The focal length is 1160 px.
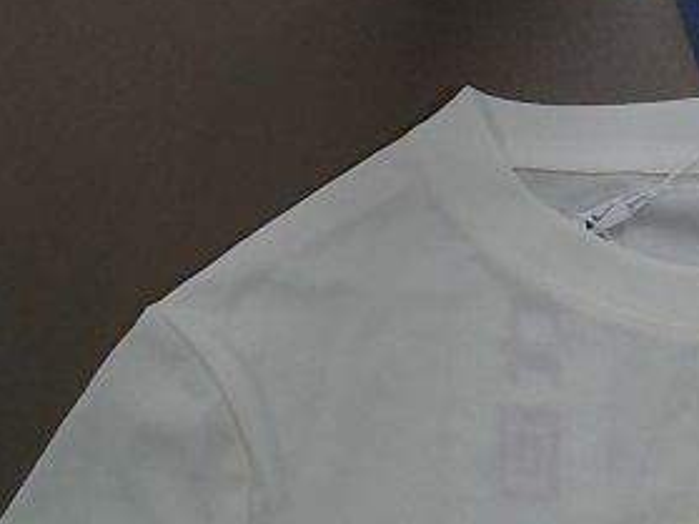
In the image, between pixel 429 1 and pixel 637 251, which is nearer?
pixel 637 251

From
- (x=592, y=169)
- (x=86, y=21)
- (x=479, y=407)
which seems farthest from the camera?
(x=86, y=21)

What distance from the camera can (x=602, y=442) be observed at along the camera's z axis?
0.370m

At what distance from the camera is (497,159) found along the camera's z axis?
40.2 cm

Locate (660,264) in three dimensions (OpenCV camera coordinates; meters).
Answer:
(0.100, 0.001, 0.388)

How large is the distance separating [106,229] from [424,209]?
0.111 meters

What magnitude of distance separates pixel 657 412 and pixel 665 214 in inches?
2.61

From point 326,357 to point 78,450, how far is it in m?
0.087

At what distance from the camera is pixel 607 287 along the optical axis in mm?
386

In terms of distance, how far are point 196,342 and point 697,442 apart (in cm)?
16.1

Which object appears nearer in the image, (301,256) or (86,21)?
(301,256)

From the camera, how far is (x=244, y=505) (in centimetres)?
36.7

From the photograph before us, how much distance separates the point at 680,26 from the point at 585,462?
158 millimetres

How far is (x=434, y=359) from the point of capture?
381 millimetres

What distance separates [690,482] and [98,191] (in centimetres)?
21.7

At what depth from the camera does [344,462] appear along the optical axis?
14.60 inches

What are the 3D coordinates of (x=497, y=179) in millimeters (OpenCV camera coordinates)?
(50, -28, 400)

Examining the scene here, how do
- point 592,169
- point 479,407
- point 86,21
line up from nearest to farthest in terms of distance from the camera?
point 479,407
point 592,169
point 86,21

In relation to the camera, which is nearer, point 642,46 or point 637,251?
point 637,251

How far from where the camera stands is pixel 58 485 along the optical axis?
37.2 centimetres

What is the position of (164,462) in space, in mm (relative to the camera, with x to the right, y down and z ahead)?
(-60, 65, 372)

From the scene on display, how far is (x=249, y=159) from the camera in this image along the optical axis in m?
0.407

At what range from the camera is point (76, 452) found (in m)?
0.375
